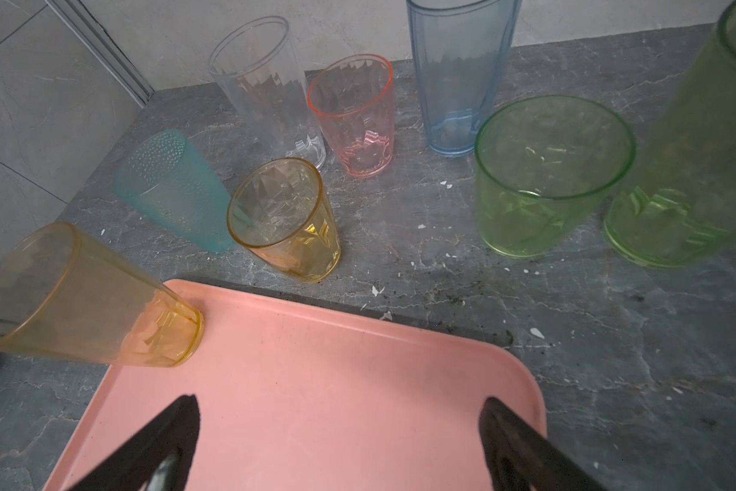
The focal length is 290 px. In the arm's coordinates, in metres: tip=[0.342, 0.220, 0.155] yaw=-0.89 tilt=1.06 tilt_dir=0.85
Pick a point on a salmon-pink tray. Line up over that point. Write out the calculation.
Salmon-pink tray: at (340, 401)
Going straight down, the gripper lands at: (391, 426)
Offset right in the image ≈ -0.038 m
Offset up in the image ≈ 0.017 m
Image right, in the arm's axes = (cos(yaw), sin(yaw)) = (cos(-0.89), sin(-0.89)) = (0.629, -0.777)
Image up, in the arm's axes = (-sin(yaw), cos(yaw)) = (0.777, 0.629)
Move = offset right · image right + offset up · image up = -0.038 · (0.629, -0.777) + 0.017 · (0.777, 0.629) = (-0.011, 0.040) m
Target = tip + move = (0.342, 0.220) + (-0.011, 0.040) = (0.331, 0.260) m
Length of the move = √((-0.011)² + 0.040²) = 0.041 m
Already lined up (within 0.02 m)? 0.041 ≥ 0.02, so no
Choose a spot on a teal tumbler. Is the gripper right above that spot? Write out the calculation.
Teal tumbler: at (167, 181)
Going straight down, the gripper lands at: (391, 426)
Offset right in the image ≈ -0.160 m
Offset up in the image ≈ 0.171 m
Image right, in the arm's axes = (cos(yaw), sin(yaw)) = (cos(-0.89), sin(-0.89)) = (0.629, -0.777)
Image up, in the arm's axes = (-sin(yaw), cos(yaw)) = (0.777, 0.629)
Move = offset right · image right + offset up · image up = -0.160 · (0.629, -0.777) + 0.171 · (0.777, 0.629) = (0.032, 0.232) m
Target = tip + move = (0.342, 0.220) + (0.032, 0.232) = (0.374, 0.452) m
Length of the move = √(0.032² + 0.232²) = 0.234 m
Lined up (within 0.02 m)? 0.234 ≥ 0.02, so no
